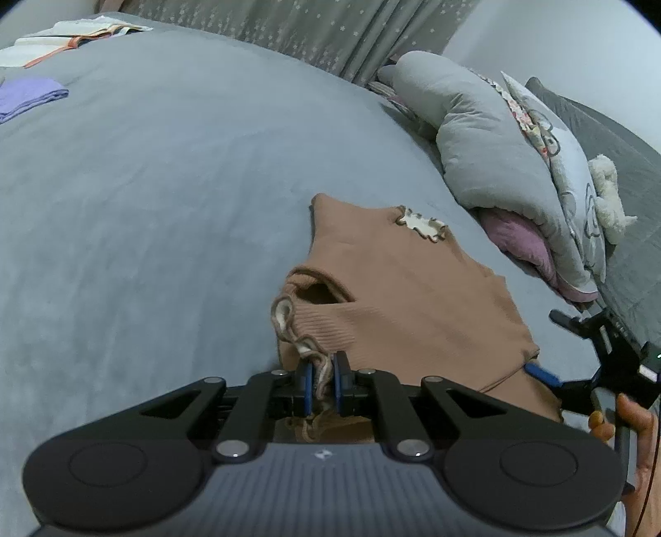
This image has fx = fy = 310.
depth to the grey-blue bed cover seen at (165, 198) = 23.3 centimeters.
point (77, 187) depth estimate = 19.2 centimeters.
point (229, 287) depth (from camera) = 21.0 centimeters.
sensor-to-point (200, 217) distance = 23.9 centimeters.
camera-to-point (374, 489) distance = 4.6 centimeters.
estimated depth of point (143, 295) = 17.3 centimeters.
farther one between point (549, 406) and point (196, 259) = Point (549, 406).
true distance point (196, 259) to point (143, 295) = 5.1 centimeters.
